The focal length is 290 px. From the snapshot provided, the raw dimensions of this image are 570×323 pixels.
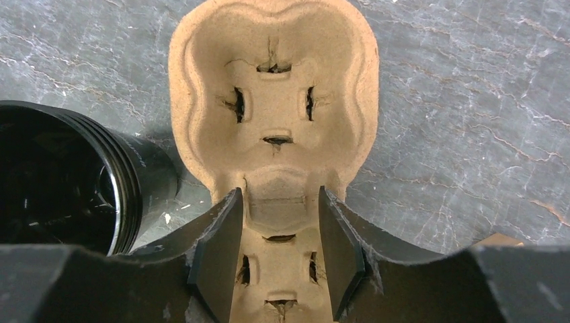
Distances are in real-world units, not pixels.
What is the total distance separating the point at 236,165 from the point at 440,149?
0.169 m

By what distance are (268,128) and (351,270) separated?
118mm

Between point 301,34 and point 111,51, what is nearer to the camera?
point 301,34

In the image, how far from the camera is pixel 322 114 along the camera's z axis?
6.82 inches

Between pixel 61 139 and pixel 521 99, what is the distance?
1.076ft

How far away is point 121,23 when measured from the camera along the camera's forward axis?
0.222 metres

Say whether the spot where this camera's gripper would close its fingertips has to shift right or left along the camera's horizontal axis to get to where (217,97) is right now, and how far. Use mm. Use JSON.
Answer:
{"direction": "left", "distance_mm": 35}

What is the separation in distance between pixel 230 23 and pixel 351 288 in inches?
5.24

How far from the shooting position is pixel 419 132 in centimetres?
23.2

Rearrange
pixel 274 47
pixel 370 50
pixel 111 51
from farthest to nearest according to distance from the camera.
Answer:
pixel 111 51
pixel 274 47
pixel 370 50

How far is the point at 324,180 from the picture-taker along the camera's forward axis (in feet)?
0.512

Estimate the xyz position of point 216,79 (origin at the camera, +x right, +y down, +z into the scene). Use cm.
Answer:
(-3.7, -4.6, 16.1)

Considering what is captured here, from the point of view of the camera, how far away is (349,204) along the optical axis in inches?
9.19

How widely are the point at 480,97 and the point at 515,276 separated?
0.248m

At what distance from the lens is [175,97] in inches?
5.61

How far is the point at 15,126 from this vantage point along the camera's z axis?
0.135 meters

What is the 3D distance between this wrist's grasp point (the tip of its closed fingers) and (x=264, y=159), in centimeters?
2.6

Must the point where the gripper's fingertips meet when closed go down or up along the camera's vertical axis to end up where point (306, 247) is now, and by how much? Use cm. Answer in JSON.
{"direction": "down", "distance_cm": 3.8}

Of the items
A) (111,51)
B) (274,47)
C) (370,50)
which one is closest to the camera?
(370,50)

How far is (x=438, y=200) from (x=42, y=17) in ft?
1.120

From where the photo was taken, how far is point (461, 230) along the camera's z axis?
23.7 centimetres

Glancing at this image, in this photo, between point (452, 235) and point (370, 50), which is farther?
point (452, 235)

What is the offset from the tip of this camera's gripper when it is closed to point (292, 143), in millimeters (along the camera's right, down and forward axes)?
(7, -28, 31)

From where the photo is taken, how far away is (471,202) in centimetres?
23.6

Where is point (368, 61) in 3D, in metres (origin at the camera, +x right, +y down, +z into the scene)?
(0.042, -0.050, 0.144)

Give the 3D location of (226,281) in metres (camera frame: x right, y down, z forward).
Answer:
(-0.021, 0.044, 0.107)
